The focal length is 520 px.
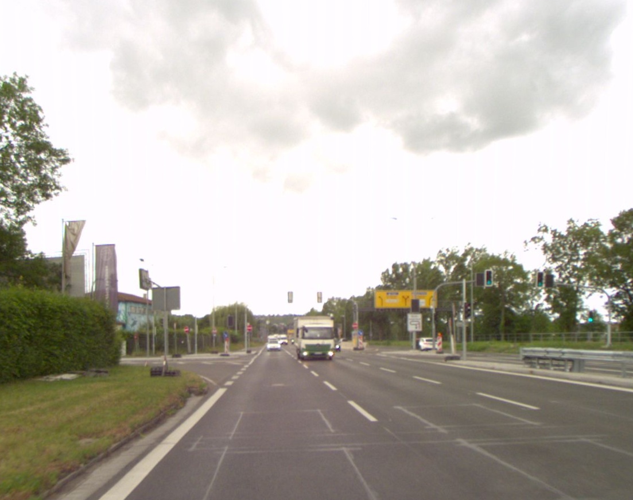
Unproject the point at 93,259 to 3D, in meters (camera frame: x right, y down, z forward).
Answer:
(-12.86, 0.60, 29.33)

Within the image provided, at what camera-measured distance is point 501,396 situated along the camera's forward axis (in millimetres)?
13178

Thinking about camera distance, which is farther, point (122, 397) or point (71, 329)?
point (71, 329)

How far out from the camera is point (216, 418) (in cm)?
1054

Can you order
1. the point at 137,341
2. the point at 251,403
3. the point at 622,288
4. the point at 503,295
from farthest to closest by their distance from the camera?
1. the point at 503,295
2. the point at 137,341
3. the point at 622,288
4. the point at 251,403

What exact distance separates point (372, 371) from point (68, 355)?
43.0ft

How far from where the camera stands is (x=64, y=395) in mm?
12775

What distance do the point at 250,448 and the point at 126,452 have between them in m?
2.00

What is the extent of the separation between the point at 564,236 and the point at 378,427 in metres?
57.4

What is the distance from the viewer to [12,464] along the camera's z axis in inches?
235

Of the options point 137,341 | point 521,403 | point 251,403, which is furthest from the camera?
point 137,341

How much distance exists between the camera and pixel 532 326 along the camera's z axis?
78.6 meters

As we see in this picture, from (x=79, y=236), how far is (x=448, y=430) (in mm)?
22741

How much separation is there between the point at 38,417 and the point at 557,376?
595 inches

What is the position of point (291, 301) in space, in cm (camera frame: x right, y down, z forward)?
(-305, 600, 5878)

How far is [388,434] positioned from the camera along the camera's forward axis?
27.7 feet

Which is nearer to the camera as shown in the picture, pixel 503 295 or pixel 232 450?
pixel 232 450

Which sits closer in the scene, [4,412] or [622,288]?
[4,412]

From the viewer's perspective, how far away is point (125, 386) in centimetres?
1512

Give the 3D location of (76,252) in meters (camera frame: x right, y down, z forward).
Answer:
(-12.31, 0.15, 26.09)

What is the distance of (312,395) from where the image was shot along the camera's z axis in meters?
14.4

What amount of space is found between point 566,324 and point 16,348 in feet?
199

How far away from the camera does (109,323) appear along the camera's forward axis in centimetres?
2421
